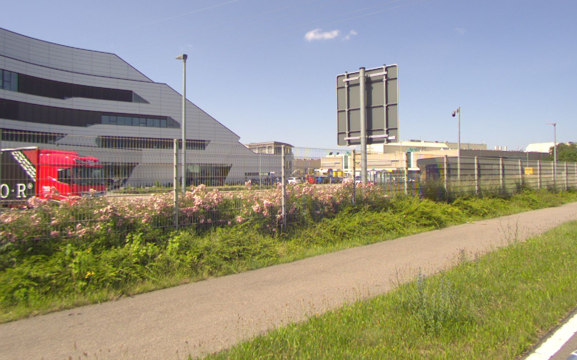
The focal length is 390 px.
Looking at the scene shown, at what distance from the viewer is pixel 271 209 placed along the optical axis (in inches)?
321

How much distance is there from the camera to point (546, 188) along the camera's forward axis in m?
19.3

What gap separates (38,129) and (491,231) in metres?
64.9

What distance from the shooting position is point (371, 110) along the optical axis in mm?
12269

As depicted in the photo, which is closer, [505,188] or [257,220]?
[257,220]

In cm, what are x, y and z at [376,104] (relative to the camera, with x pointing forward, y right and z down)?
(1215, 274, -227)

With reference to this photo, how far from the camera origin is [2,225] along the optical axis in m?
4.96

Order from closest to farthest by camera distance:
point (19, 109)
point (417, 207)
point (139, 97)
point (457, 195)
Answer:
point (417, 207) < point (457, 195) < point (19, 109) < point (139, 97)

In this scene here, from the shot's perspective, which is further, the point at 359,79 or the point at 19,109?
the point at 19,109

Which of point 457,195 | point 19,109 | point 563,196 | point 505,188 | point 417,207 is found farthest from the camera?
point 19,109

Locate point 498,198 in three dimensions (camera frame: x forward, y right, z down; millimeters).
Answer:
(14691, 7690, 636)

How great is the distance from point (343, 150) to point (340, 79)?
4198 mm

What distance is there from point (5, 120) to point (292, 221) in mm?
60520

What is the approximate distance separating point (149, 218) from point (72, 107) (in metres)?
65.6

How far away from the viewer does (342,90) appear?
12.9 meters

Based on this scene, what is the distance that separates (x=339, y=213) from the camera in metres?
8.84

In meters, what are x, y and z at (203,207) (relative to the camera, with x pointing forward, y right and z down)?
(7.32, -1.61, 0.51)

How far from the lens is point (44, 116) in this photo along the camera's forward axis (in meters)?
58.5

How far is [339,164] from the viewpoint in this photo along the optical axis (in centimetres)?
955

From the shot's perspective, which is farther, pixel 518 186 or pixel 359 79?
pixel 518 186

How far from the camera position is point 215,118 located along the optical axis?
7662cm

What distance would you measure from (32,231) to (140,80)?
6943cm

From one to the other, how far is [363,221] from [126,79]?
67.6 meters
